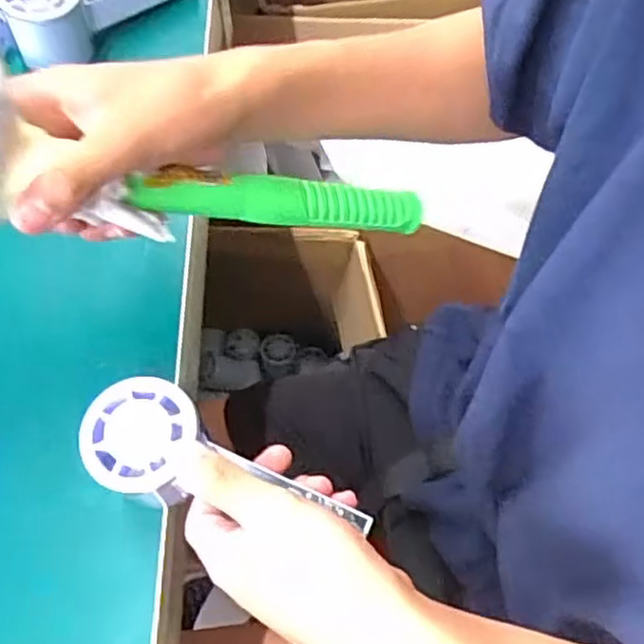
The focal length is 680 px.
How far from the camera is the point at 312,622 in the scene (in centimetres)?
30.3

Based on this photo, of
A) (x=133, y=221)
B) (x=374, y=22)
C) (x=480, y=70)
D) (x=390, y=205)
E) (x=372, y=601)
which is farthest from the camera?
(x=374, y=22)

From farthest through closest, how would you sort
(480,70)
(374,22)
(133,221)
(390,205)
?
(374,22)
(390,205)
(480,70)
(133,221)

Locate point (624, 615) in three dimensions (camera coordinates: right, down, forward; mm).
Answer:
(129, 125, 297)

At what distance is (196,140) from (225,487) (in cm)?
16.6

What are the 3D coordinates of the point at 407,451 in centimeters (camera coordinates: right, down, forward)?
(6.9, 10.4, 55.4)

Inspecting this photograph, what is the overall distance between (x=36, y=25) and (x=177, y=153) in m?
0.234

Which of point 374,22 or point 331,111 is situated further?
point 374,22

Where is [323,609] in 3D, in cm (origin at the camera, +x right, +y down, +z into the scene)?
(0.1, 12.4, 30.0)

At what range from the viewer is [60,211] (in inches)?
11.78

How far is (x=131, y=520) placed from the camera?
15.09 inches

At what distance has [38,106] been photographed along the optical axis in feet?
1.037

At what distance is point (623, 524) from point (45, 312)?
34.6cm

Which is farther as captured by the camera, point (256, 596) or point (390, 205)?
point (390, 205)

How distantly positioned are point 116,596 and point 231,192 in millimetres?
227

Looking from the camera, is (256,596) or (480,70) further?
(480,70)

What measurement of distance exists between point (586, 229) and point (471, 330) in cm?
27.3

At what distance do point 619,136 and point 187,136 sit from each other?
0.641 ft

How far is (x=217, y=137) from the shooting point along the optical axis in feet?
1.138

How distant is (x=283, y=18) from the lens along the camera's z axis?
3.235 ft

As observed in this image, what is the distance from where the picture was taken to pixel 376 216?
455mm

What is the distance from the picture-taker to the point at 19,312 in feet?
1.399

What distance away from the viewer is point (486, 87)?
406 mm
